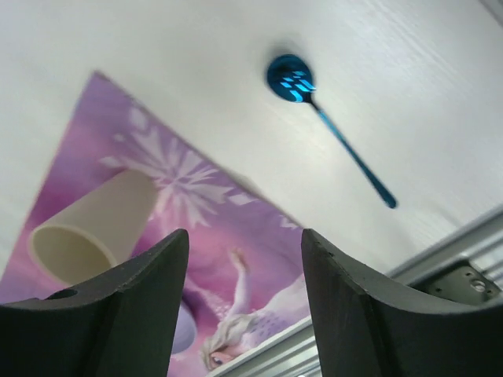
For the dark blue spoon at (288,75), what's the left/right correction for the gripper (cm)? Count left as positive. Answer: -3.6
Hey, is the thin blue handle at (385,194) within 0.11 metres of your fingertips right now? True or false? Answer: false
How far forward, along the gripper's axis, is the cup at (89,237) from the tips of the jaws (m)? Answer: 0.060
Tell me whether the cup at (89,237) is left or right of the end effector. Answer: left
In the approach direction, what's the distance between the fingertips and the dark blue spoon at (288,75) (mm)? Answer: 165
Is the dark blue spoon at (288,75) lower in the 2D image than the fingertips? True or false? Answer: false
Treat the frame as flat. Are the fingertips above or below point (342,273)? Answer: above
